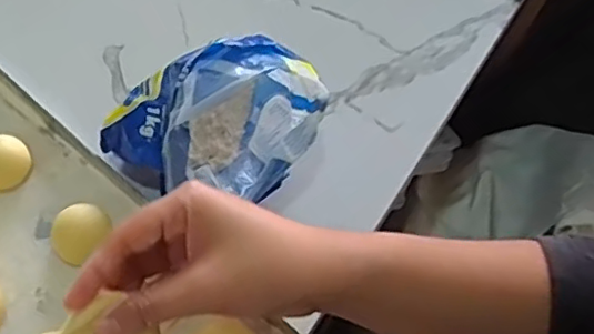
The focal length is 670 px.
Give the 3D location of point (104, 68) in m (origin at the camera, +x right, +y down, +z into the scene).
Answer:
(-0.176, -0.090, 0.585)

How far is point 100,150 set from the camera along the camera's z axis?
531mm

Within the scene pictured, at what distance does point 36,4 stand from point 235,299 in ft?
1.385

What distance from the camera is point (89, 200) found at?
20.62 inches

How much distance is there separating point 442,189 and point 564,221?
16.6 centimetres

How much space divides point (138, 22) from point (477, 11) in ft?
1.043

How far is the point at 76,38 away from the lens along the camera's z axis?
598 millimetres

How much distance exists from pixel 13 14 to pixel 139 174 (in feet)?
0.728

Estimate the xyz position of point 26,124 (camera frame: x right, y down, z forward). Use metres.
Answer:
(-0.234, -0.036, 0.548)

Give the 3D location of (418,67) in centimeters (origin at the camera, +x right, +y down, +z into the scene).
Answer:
(10.4, -9.1, 61.3)

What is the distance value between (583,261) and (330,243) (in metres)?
0.133

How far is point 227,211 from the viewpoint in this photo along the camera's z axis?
33.7 cm

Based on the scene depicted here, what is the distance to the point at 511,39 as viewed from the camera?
41.66 inches

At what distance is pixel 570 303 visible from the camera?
367mm

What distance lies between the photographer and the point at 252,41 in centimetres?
46.7

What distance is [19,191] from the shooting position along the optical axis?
521 mm

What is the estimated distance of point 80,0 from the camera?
614 mm

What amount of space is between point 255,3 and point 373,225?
236 millimetres
